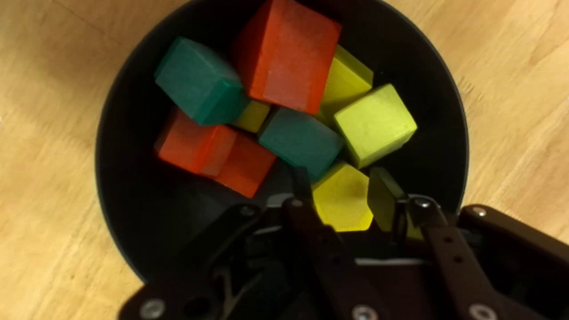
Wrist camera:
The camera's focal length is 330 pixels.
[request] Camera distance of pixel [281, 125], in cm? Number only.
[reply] 16.7
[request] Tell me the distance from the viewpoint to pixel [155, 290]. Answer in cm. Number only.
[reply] 8.2
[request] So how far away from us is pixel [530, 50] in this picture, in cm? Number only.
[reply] 21.3
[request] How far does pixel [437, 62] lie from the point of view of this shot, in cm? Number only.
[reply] 14.2
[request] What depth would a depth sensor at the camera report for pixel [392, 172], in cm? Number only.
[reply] 19.3
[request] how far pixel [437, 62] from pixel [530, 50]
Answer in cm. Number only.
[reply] 12.1
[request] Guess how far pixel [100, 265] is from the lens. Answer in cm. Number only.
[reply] 21.9
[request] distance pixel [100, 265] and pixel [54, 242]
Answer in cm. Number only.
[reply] 3.2
